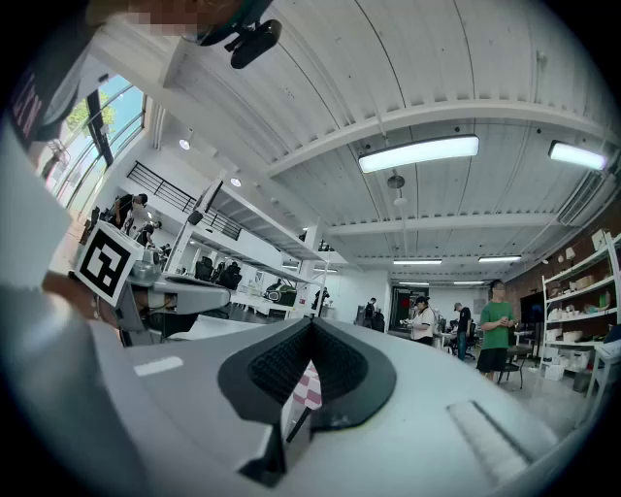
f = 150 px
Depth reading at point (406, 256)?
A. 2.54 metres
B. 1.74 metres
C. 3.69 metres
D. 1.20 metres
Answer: C.
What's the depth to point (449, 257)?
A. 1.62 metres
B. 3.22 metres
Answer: B.
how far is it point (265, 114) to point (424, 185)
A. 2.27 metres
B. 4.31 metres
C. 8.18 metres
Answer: A.
